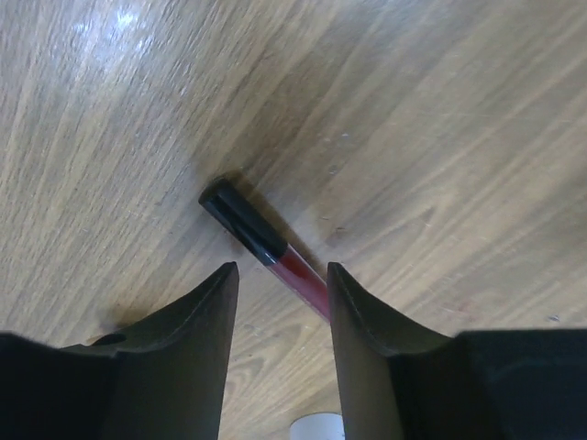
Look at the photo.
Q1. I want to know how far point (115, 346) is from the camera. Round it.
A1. Approximately 7cm

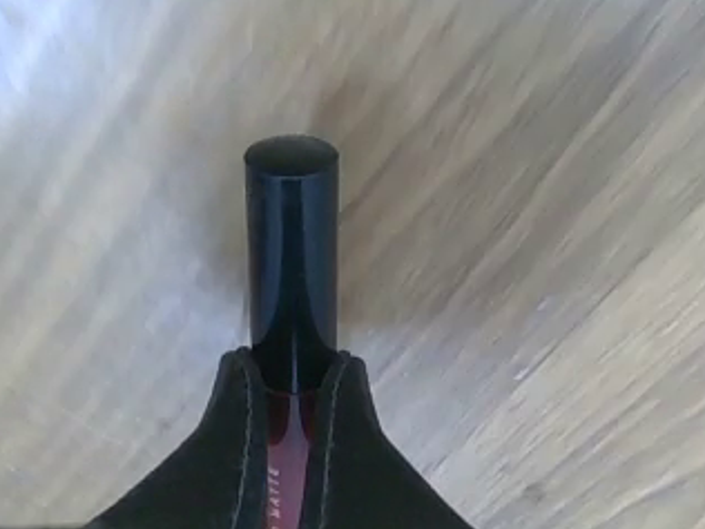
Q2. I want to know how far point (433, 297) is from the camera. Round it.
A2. Approximately 16cm

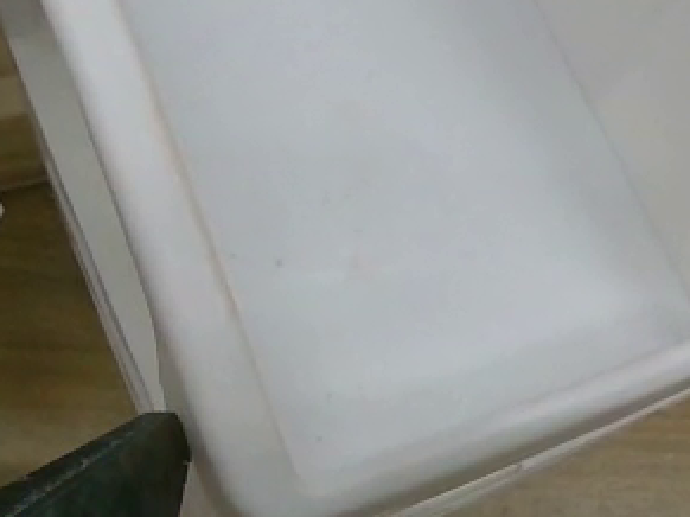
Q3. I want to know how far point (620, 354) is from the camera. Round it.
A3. Approximately 17cm

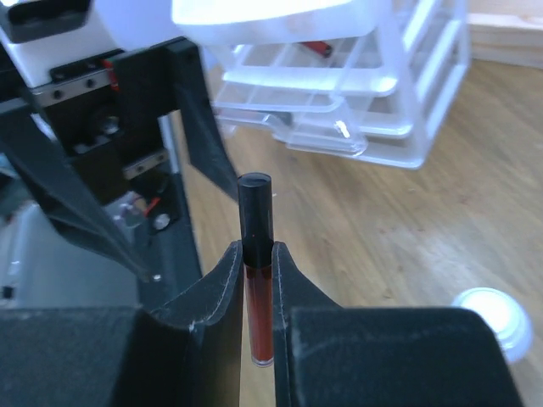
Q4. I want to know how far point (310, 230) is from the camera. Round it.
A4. Approximately 43cm

